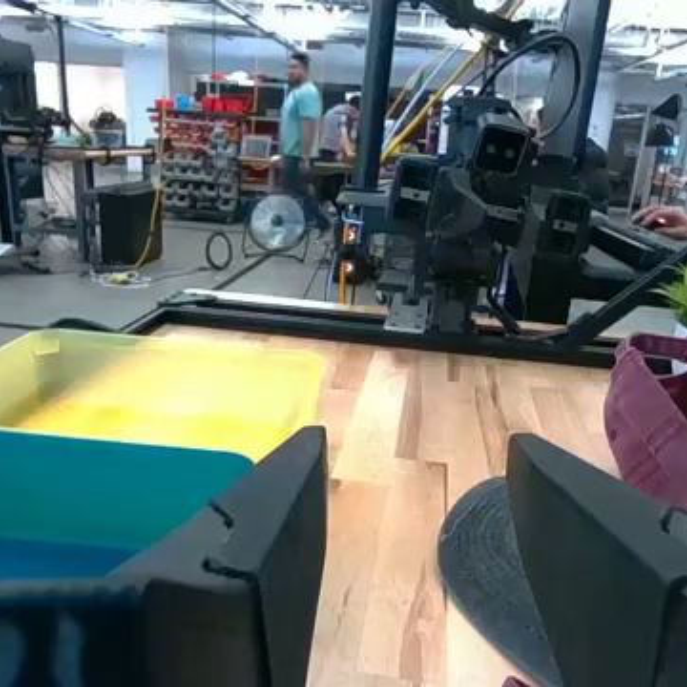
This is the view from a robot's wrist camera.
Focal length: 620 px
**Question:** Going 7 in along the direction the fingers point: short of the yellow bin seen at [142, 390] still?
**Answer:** Yep

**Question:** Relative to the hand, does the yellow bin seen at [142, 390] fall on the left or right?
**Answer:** left

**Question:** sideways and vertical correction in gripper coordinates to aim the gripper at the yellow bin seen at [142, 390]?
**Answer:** Left 7.8 in, then down 5.8 in

